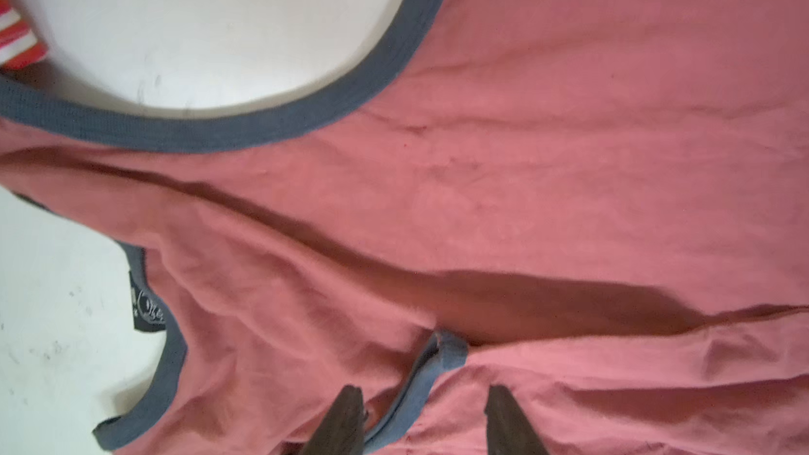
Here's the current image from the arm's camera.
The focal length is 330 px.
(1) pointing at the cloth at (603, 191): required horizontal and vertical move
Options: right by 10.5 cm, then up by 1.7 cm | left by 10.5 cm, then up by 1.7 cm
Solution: right by 10.5 cm, then up by 1.7 cm
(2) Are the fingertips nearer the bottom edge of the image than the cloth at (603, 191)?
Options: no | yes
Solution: yes
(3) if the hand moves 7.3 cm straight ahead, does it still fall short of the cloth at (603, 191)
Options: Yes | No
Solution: Yes
